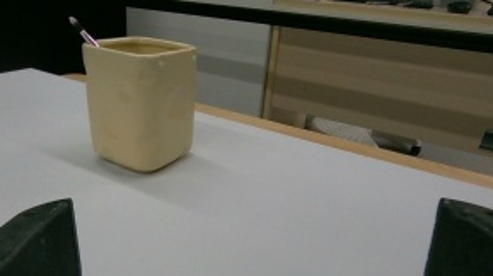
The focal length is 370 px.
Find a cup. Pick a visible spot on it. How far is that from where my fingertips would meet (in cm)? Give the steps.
Where the fingertips would meet: at (248, 210), depth ≈ 11.2 cm
Cup: at (140, 69), depth ≈ 29.7 cm
Ahead = object depth - fingertip depth = 29.7 - 11.2 = 18.5 cm
Right of the fingertips ≈ -7.2 cm
Down from the fingertips ≈ -10.3 cm
Straight-line distance = √(ahead² + right² + down²) = √(18.5² + (-7.2)² + (-10.3)²) = 22.4 cm
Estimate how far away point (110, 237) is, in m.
0.27
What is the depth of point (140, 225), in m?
0.28
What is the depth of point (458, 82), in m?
1.22
